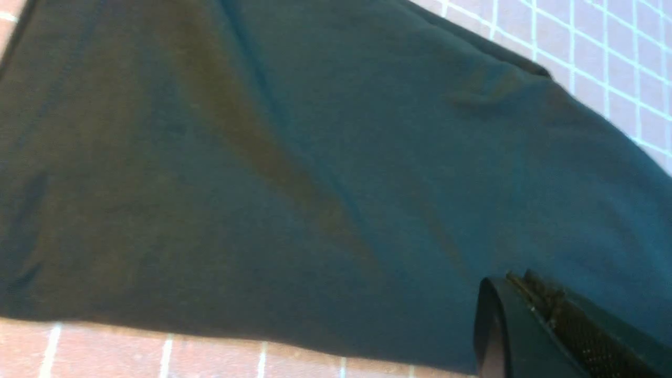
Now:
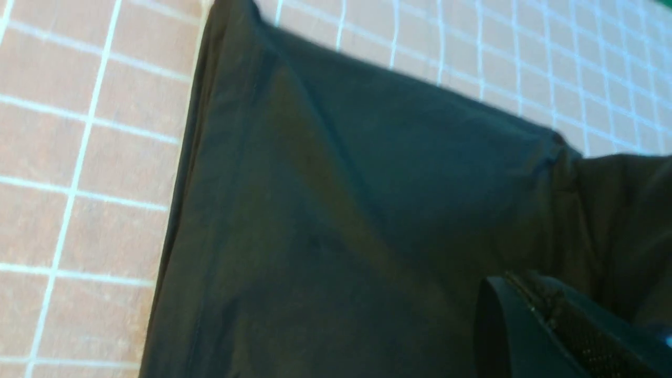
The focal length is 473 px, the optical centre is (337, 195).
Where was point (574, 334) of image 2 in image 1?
on the gripper
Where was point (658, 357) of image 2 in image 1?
on the gripper
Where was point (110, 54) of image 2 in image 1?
out of view
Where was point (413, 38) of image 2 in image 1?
out of view
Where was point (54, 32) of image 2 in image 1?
out of view
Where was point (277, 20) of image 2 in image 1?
out of view
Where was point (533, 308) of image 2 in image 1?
on the gripper
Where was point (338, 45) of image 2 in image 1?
out of view
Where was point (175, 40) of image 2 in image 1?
out of view
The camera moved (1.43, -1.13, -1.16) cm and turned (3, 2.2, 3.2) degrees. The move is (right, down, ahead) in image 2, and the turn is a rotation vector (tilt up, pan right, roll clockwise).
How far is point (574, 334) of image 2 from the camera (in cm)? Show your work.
In image 1: it moves with the camera, so can't triangulate
Depth ≈ 9.2 cm
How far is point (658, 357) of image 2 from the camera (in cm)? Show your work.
In image 1: it moves with the camera, so can't triangulate
Depth ≈ 8.6 cm
